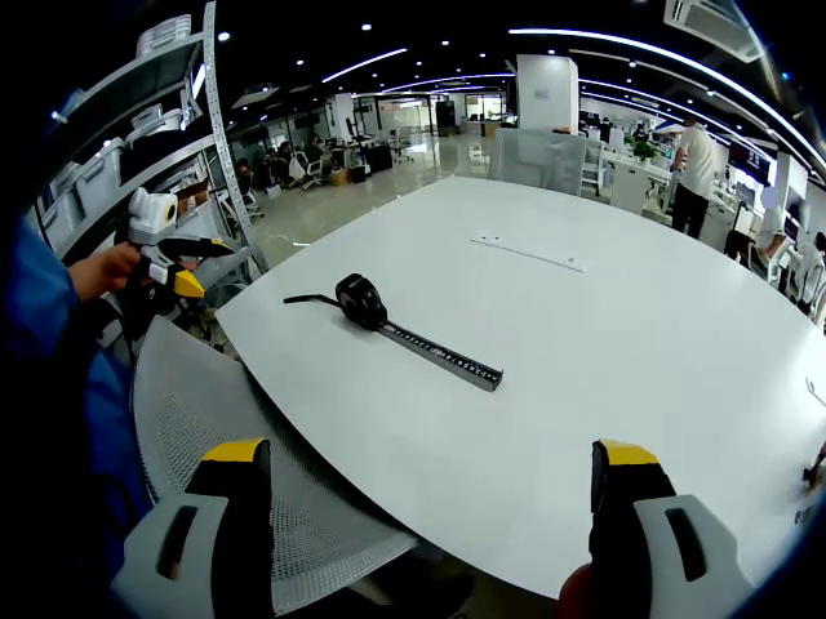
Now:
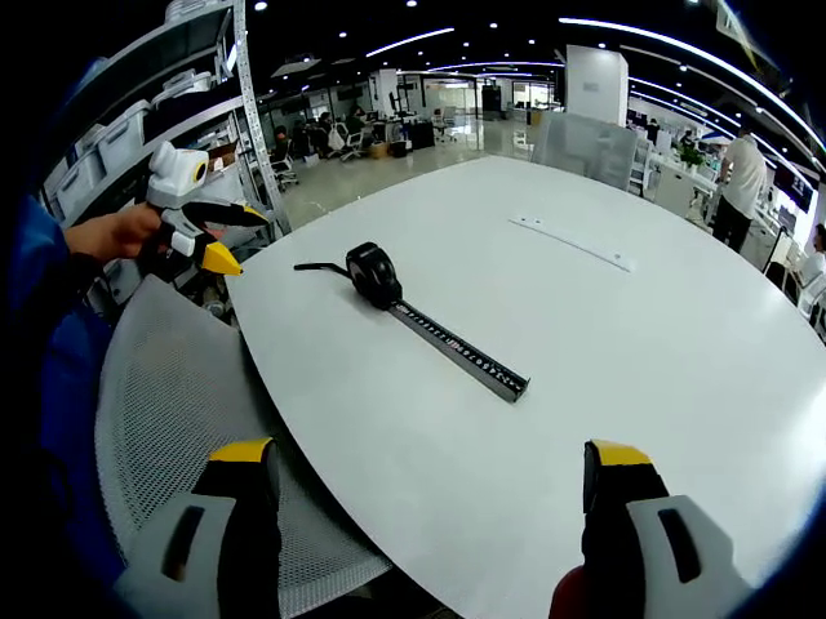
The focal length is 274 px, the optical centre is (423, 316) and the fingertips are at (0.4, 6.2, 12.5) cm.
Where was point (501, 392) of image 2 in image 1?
[481, 384]
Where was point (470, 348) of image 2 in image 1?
[451, 353]
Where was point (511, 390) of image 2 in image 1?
[489, 381]
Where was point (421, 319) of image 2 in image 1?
[407, 334]
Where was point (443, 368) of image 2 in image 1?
[430, 373]
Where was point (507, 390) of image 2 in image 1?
[486, 381]
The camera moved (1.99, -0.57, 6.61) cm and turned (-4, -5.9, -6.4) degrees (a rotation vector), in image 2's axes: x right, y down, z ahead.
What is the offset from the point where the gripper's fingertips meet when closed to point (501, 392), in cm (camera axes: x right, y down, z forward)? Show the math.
Same point in image 1: (481, 384)
Lens distortion: small
Corrected for the turn = (481, 384) rotated by (4, 5.9, 6.4) degrees = (503, 373)
Parallax in y = 373 - 392 = -19 px
Pixels from centre = 373 - 316 = 57 px
Depth = (focal length * move down - pixels from centre * move ahead) / parallax = (274 * (-0.57) - 57 * 6.61) / (-19) = (-156.18 - 376.77) / (-19) = -532.95 / (-19) = 28.1 cm
Right of the camera: about 8.4 cm
Down from the camera: about 8.3 cm
From the fingertips = (right, down, depth) - fingertips = (8.4, 8.3, 28.1) - (0.4, 6.2, 12.5) = (8.0, 2.1, 15.6) cm
Between the fingers? no
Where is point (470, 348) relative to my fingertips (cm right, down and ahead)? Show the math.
Same point in image 1: (451, 353)
Lens distortion: small
Corrected for the turn = (451, 353) rotated by (4, 5.9, 6.4) degrees = (476, 339)
Parallax in y = 339 - 348 = -9 px, too small to triangulate
Depth: about 32.0 cm
Right of the camera = (x - centre x) * depth / focal length = (470 - 423) * 32.0 / 274 = 5.5 cm
Down from the camera = (y - centre y) * depth / focal length = (348 - 316) * 32.0 / 274 = 3.7 cm
From the fingertips = (right, down, depth) - fingertips = (5.5, 3.7, 32.0) - (0.4, 6.2, 12.5) = (5.1, -2.5, 19.5) cm
Between the fingers? no
